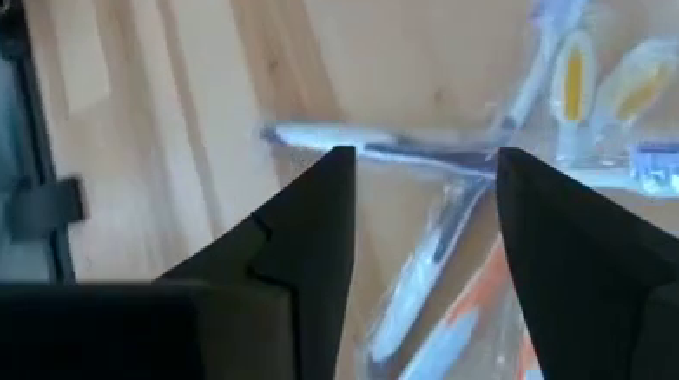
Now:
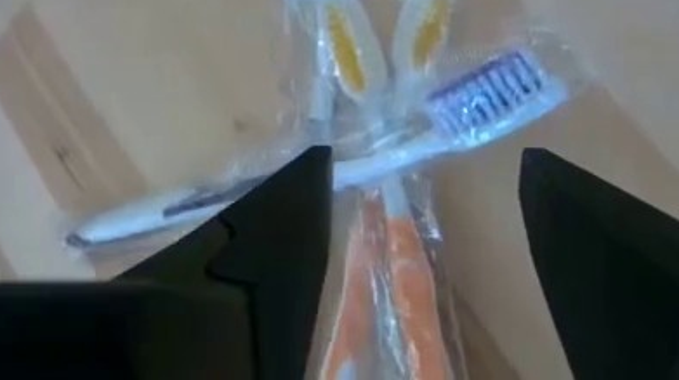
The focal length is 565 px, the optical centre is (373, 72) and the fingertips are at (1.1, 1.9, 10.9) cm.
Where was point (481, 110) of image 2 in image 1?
[669, 172]
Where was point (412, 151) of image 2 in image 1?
[591, 178]
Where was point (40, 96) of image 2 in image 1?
[269, 12]
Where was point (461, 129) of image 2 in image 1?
[643, 177]
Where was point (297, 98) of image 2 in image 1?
[508, 98]
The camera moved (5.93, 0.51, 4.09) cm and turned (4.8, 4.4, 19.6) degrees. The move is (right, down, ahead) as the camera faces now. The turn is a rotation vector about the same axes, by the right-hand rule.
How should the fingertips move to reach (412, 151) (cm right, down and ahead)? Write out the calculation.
In image 1: (591, 178)
Lens distortion: small
Corrected for the turn = (591, 178) rotated by (-4.8, -4.4, -19.6) degrees = (576, 152)
Shift in x = 576 − 412 = 164 px
Pixels from centre = 576 − 373 = 203 px
Depth = (focal length × move right − pixels from centre × move ahead) / shift = (565 × 5.93 − 203 × 4.09) / 164 = (3350.45 − 830.27) / 164 = 2520.18 / 164 = 15.4 cm
Right of the camera = (x − centre x) × depth / focal length = (412 − 373) × 15.4 / 565 = 1.1 cm
Down from the camera = (y − centre y) × depth / focal length = (151 − 72) × 15.4 / 565 = 2.2 cm
Offset = (right, down, depth) − fingertips = (1.1, 2.2, 15.4) − (1.1, 1.9, 10.9) = (0.0, 0.3, 4.5) cm
Between the fingers? no
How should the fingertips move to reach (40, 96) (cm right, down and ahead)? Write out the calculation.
In image 1: (269, 12)
Lens distortion: small
Corrected for the turn = (269, 12) rotated by (-4.8, -4.4, -19.6) degrees = (218, 104)
Shift in x = 218 − 40 = 178 px
Pixels from centre = 218 − 373 = -155 px
Depth = (focal length × move right − pixels from centre × move ahead) / shift = (565 × 5.93 − (-155) × 4.09) / 178 = (3350.45 − (-633.95)) / 178 = 3984.4 / 178 = 22.4 cm
Right of the camera = (x − centre x) × depth / focal length = (40 − 373) × 22.4 / 565 = -13.2 cm
Down from the camera = (y − centre y) × depth / focal length = (96 − 72) × 22.4 / 565 = 1.0 cm
Offset = (right, down, depth) − fingertips = (-13.2, 1.0, 22.4) − (1.1, 1.9, 10.9) = (-14.3, -0.9, 11.5) cm
Between the fingers? no
